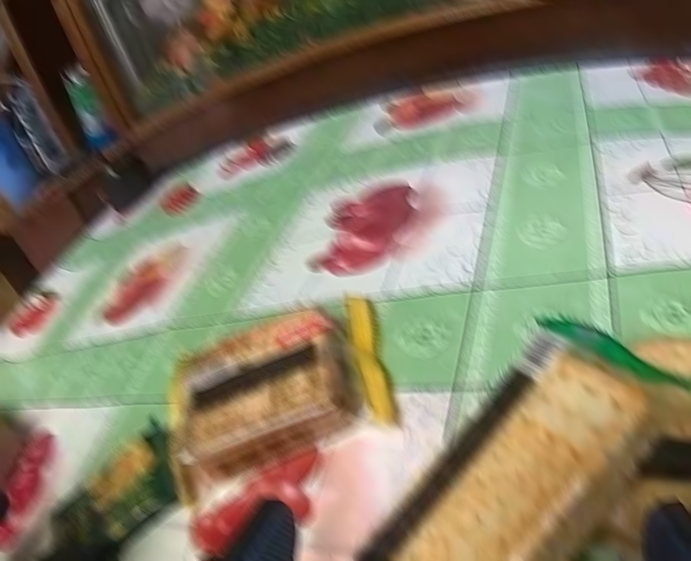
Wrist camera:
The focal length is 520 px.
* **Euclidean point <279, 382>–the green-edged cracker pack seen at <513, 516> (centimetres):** 11.8
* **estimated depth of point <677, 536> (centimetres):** 7.4
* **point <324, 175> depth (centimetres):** 40.7
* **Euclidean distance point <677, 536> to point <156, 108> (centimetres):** 155.4
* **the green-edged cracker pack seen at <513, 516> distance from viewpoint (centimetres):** 10.7
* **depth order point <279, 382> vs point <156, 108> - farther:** point <156, 108>
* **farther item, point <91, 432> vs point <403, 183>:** point <403, 183>
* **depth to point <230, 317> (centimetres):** 29.8
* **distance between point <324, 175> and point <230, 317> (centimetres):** 15.7
